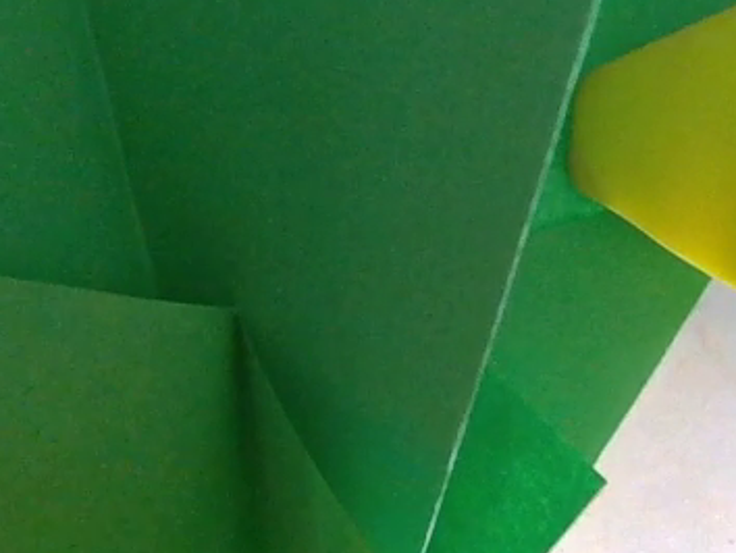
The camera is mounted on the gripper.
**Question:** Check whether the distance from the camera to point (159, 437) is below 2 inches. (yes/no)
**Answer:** No.

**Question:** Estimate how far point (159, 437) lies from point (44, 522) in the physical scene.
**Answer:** Approx. 0.6 inches.

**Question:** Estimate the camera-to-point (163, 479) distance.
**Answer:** Approx. 3.7 inches.

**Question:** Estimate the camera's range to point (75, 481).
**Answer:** Approx. 3.5 inches.

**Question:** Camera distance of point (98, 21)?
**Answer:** Approx. 3.5 inches.

